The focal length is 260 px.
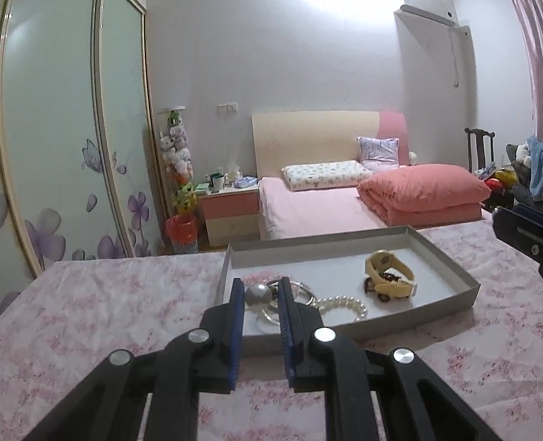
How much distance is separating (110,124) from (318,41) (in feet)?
6.072

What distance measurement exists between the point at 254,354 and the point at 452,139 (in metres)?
3.120

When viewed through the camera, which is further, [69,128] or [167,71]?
[167,71]

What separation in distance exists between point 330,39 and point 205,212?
6.297 ft

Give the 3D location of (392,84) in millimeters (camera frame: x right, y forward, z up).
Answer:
(1192, 2085, 1324)

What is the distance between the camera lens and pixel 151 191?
1985 mm

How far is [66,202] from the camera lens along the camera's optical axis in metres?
0.918

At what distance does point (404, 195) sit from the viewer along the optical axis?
1120 millimetres

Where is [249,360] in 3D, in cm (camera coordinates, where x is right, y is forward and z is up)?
(-2.2, 23.6, -14.2)

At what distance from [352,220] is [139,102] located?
1819 mm

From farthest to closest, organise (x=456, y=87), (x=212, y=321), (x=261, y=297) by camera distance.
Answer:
(x=456, y=87), (x=261, y=297), (x=212, y=321)

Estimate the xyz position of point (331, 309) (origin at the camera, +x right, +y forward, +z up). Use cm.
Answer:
(7.4, 29.7, -10.8)

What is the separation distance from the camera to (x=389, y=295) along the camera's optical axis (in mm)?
299

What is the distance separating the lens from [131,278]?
387 millimetres

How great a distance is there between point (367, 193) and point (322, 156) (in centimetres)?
80.4

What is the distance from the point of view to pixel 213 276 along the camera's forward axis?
39.1cm

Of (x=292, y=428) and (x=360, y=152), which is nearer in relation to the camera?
(x=292, y=428)

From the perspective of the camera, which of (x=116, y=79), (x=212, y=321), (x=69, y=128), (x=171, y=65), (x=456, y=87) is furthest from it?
(x=456, y=87)

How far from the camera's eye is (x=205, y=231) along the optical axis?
214.5 cm

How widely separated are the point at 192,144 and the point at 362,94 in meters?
1.617

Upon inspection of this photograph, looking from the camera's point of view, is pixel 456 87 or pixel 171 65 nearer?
pixel 171 65

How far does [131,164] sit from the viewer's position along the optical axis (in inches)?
63.34

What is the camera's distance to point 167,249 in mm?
2083
